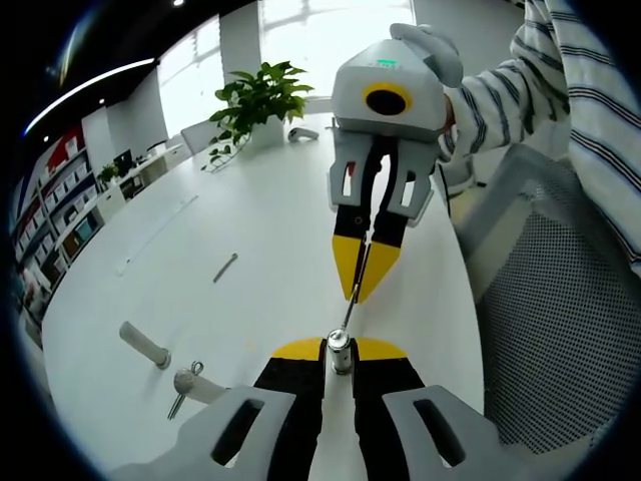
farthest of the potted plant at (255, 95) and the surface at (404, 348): potted plant at (255, 95)
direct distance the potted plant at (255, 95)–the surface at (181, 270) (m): 0.688
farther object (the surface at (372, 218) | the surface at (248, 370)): surface at (372, 218)
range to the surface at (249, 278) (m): 0.241
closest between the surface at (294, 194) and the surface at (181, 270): surface at (181, 270)
